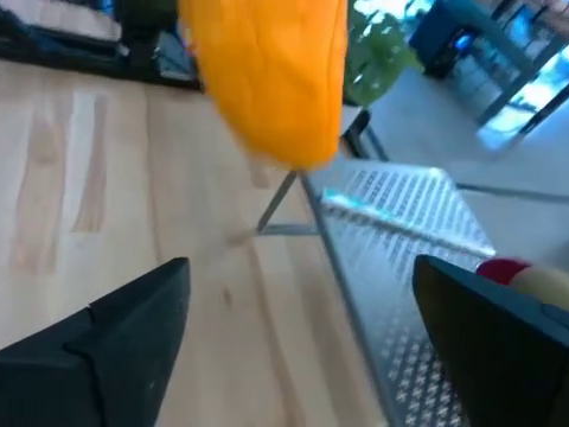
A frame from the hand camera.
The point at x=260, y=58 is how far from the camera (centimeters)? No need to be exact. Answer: 12 centimeters
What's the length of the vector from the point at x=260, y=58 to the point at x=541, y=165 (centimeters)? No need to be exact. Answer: 361 centimeters
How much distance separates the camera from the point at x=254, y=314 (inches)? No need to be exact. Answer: 17 inches
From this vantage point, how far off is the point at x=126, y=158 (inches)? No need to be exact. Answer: 19 inches
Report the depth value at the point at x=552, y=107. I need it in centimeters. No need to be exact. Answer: 333 centimeters
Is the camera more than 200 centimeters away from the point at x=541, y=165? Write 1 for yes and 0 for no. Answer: 1
